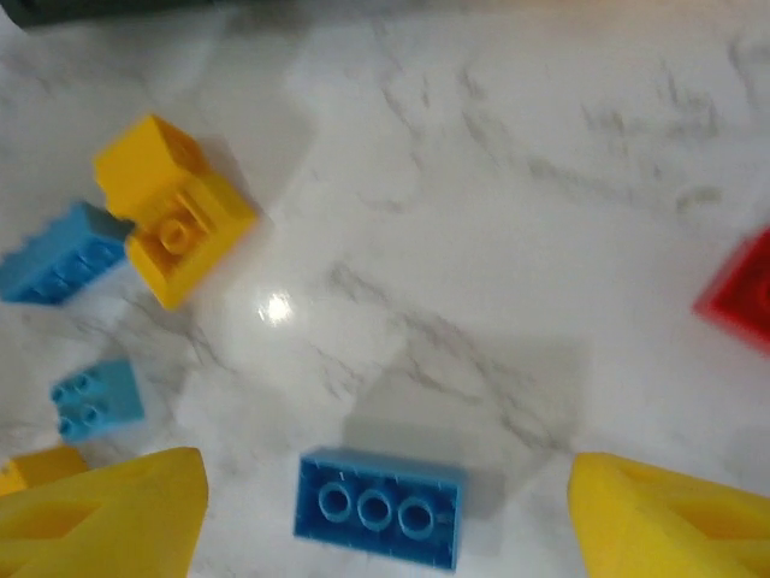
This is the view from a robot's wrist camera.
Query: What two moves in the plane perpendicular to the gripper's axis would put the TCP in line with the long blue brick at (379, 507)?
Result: Left: 0.003 m, down: 0.079 m.
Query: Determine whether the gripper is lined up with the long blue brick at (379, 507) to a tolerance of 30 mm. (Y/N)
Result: N.
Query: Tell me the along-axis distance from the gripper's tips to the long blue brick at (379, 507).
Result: 0.061 m.
